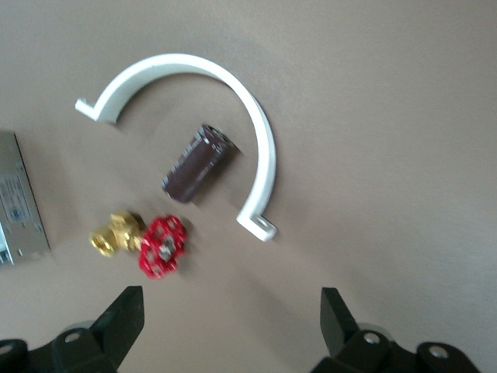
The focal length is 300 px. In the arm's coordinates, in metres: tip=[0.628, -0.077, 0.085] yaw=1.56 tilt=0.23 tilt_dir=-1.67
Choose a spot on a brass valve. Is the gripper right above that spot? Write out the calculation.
Brass valve: at (123, 233)
Where the gripper would land: (264, 255)
Error right in the picture ≈ -0.114 m
Error up in the picture ≈ 0.022 m
Picture right, in the arm's axes = (cos(yaw), sin(yaw)) = (cos(1.56), sin(1.56)) = (0.011, 1.000)
Picture up, in the arm's axes = (-sin(yaw), cos(yaw)) = (-1.000, 0.011)
Move = error right × picture right + error up × picture up = -0.114 × (0.011, 1.000) + 0.022 × (-1.000, 0.011) = (-0.023, -0.114) m
Goal = tip + move = (0.628, -0.077) + (-0.023, -0.114) = (0.605, -0.191) m
Distance to move = √((-0.023)² + (-0.114)²) = 0.116 m
Lined up (within 0.02 m)? 0.116 ≥ 0.02, so no
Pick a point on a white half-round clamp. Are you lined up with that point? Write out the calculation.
White half-round clamp: at (151, 69)
Where the gripper would land: (264, 255)
Error right in the picture ≈ -0.087 m
Error up in the picture ≈ 0.155 m
Picture right, in the arm's axes = (cos(yaw), sin(yaw)) = (cos(1.56), sin(1.56)) = (0.011, 1.000)
Picture up, in the arm's axes = (-sin(yaw), cos(yaw)) = (-1.000, 0.011)
Move = error right × picture right + error up × picture up = -0.087 × (0.011, 1.000) + 0.155 × (-1.000, 0.011) = (-0.156, -0.085) m
Goal = tip + move = (0.628, -0.077) + (-0.156, -0.085) = (0.472, -0.162) m
Distance to move = √((-0.156)² + (-0.085)²) = 0.178 m
Lined up (within 0.02 m)? 0.178 ≥ 0.02, so no
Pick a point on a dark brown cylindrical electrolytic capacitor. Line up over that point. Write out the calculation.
Dark brown cylindrical electrolytic capacitor: at (210, 147)
Where the gripper would land: (264, 255)
Error right in the picture ≈ -0.035 m
Error up in the picture ≈ 0.091 m
Picture right, in the arm's axes = (cos(yaw), sin(yaw)) = (cos(1.56), sin(1.56)) = (0.011, 1.000)
Picture up, in the arm's axes = (-sin(yaw), cos(yaw)) = (-1.000, 0.011)
Move = error right × picture right + error up × picture up = -0.035 × (0.011, 1.000) + 0.091 × (-1.000, 0.011) = (-0.091, -0.034) m
Goal = tip + move = (0.628, -0.077) + (-0.091, -0.034) = (0.537, -0.111) m
Distance to move = √((-0.091)² + (-0.034)²) = 0.097 m
Lined up already (within 0.02 m)? 0.097 ≥ 0.02, so no
